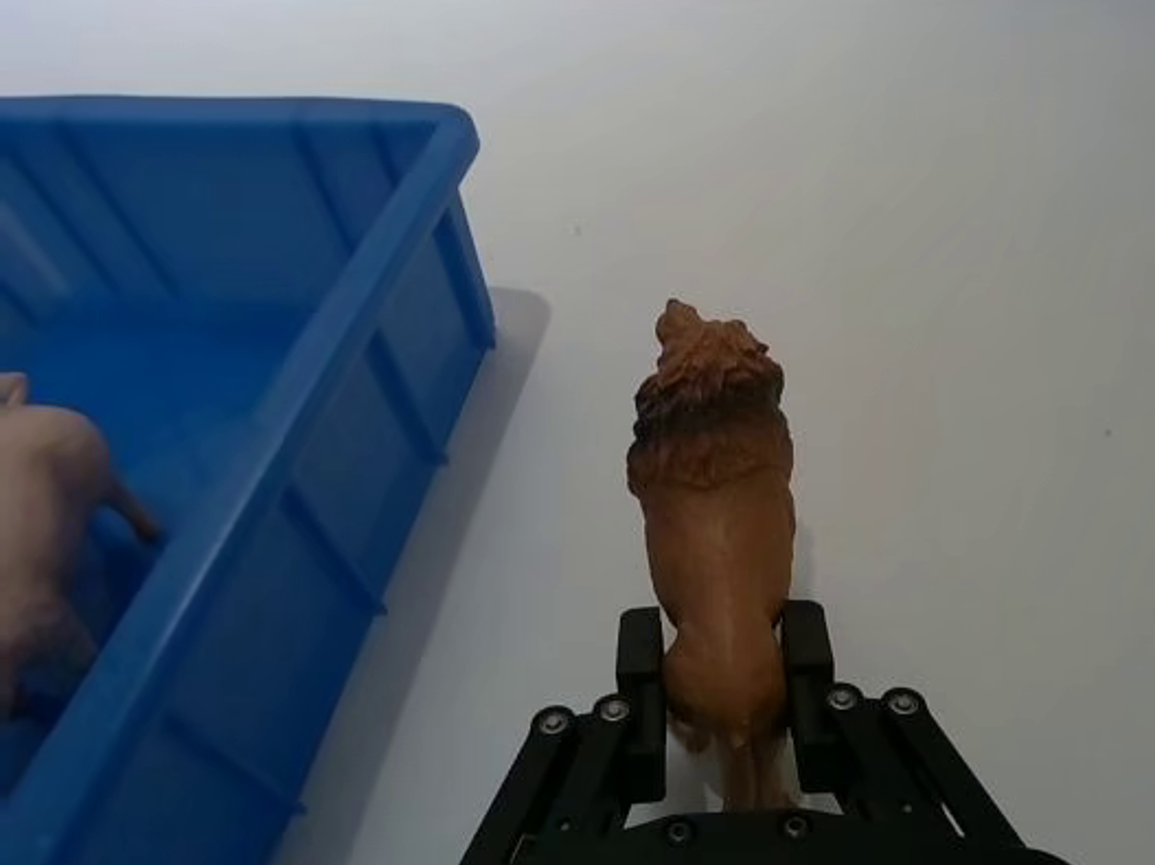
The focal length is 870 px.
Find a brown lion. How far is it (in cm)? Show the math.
Location: (711, 476)
Edge pixels: (711, 320), (711, 747)
Span in the image = 747 − 320 = 427 px
True span ≈ 8.0 cm
Distance from the camera = focal length × true span / span in the image = 870 × 8.0 / 427 = 16.3 cm
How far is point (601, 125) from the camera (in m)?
0.357
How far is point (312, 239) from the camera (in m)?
0.268
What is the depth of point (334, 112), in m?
0.238
